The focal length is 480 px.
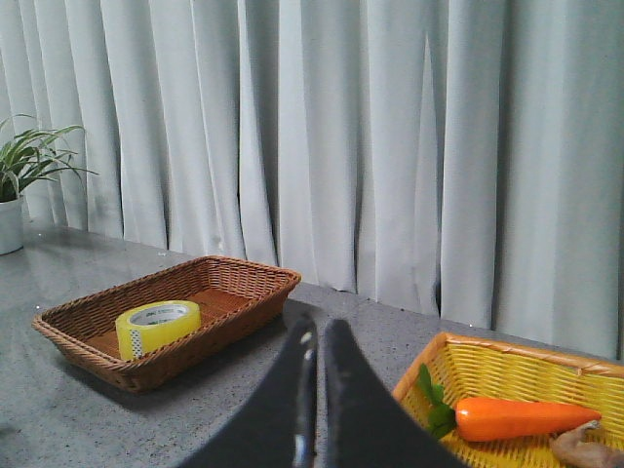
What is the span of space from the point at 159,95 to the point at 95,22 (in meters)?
0.229

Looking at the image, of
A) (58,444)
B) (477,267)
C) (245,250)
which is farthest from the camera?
(245,250)

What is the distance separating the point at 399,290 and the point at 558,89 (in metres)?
0.376

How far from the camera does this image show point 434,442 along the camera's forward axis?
2.66 inches

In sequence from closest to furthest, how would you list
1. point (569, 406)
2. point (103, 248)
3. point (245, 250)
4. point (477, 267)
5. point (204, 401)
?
point (569, 406) < point (204, 401) < point (477, 267) < point (245, 250) < point (103, 248)

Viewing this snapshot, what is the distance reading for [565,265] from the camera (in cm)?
64.3

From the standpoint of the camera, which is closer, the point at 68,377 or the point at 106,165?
the point at 68,377

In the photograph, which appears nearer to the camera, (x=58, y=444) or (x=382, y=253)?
(x=58, y=444)

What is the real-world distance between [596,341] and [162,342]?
57.6 centimetres

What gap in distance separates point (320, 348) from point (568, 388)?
0.506 metres

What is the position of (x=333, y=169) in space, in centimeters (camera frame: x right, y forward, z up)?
(3.2, 83.1, 9.5)

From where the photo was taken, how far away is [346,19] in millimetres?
764

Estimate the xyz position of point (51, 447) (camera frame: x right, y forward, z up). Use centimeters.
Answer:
(-27.8, 50.6, -23.5)

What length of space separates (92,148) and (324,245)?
2.372ft

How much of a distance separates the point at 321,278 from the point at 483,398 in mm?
457

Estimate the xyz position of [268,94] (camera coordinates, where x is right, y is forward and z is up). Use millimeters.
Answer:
(-88, 892, 242)

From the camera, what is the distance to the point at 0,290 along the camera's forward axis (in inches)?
37.33

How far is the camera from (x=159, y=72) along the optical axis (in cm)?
102.8

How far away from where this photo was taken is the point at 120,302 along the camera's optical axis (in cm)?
75.9

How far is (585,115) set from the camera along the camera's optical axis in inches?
23.28

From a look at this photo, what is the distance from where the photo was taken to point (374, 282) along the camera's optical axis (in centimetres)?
83.4

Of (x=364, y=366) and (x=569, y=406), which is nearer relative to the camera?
(x=364, y=366)

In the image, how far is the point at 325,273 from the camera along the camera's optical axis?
89.7 cm
